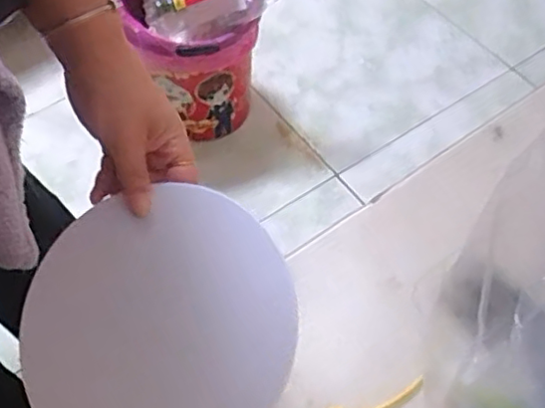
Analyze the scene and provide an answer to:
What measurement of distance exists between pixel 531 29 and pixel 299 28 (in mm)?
525

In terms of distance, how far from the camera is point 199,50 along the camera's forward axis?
3.411ft

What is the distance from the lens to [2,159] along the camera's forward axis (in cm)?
61.7

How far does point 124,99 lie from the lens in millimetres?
428

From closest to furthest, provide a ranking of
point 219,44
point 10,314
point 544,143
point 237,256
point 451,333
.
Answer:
point 544,143
point 237,256
point 451,333
point 10,314
point 219,44

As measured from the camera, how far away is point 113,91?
427mm

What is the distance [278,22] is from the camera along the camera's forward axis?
1513 mm

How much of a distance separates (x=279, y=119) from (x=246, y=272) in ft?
3.024

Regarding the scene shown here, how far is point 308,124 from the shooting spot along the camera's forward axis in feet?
4.261

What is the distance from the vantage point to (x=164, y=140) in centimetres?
44.3

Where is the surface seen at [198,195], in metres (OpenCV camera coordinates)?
(-0.052, -0.006, 0.437)

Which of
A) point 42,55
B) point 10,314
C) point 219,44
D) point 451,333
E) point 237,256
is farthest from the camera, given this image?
point 42,55

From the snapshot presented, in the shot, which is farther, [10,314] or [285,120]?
[285,120]

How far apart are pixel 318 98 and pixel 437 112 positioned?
25.5 centimetres

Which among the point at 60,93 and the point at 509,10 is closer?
the point at 60,93

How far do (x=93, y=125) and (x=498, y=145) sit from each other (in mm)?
416

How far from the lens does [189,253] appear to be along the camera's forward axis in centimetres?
43.5

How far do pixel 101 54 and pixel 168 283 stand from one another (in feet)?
0.538

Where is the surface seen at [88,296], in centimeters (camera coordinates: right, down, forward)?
(-13.0, 6.5, 43.8)

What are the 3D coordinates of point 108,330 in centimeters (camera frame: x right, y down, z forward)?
(-11.4, 8.8, 43.1)

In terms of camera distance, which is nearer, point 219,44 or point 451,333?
point 451,333

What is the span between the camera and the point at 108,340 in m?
0.429

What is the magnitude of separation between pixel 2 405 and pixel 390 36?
3.643ft
